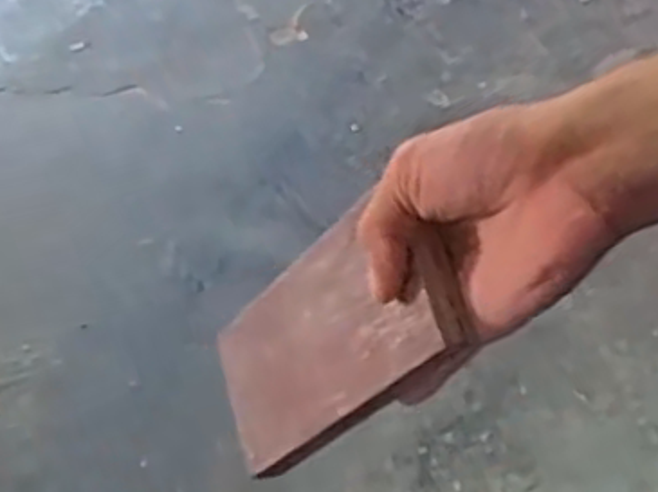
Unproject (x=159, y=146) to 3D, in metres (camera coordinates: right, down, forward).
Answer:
(-0.302, -0.177, 1.860)

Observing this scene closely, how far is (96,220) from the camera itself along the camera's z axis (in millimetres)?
1721

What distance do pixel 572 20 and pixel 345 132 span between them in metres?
0.488

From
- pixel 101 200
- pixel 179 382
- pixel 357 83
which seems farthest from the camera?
pixel 357 83

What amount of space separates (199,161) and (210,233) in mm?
164

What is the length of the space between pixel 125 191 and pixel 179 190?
0.302 feet

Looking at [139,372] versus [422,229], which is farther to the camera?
[139,372]

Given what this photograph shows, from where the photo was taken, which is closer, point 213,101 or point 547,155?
point 547,155

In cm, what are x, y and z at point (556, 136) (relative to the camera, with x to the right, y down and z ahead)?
(8.5, -4.1, 39.9)

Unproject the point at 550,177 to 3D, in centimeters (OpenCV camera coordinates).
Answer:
(8.3, -2.6, 39.9)

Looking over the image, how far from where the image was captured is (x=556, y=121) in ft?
1.315

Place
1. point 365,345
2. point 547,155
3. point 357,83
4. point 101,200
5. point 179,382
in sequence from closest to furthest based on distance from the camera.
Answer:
point 547,155, point 365,345, point 179,382, point 101,200, point 357,83

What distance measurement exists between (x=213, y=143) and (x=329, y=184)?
0.718 ft

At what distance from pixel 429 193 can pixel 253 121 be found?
1.505m

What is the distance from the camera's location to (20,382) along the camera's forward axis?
5.055ft

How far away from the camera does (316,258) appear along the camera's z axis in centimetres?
50.1

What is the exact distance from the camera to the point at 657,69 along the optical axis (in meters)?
0.399

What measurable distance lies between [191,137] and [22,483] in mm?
701

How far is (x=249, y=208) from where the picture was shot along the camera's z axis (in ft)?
5.767

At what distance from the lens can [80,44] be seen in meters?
2.104

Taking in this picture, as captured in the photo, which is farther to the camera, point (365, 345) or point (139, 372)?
point (139, 372)

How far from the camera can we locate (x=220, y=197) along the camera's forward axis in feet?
5.728

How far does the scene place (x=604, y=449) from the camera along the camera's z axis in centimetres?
144.1
